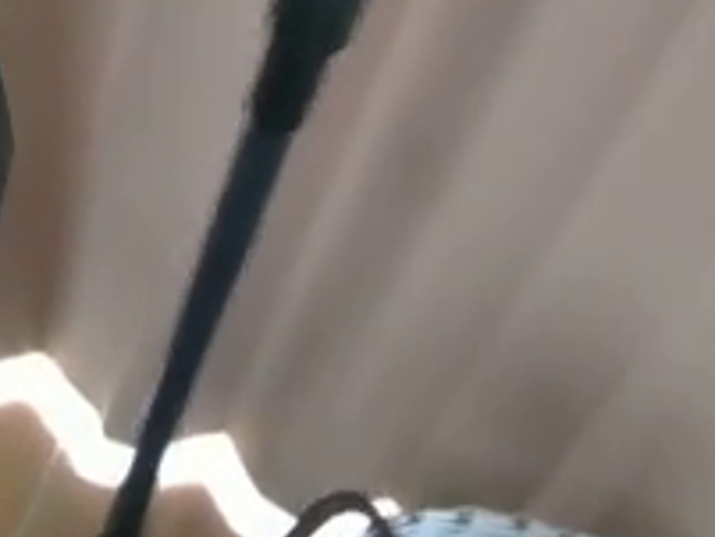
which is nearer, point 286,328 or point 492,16 point 492,16
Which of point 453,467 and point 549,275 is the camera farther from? point 453,467
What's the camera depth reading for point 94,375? approximately 1044 mm
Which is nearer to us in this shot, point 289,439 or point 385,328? point 385,328
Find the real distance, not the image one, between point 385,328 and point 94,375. approximately 294 mm
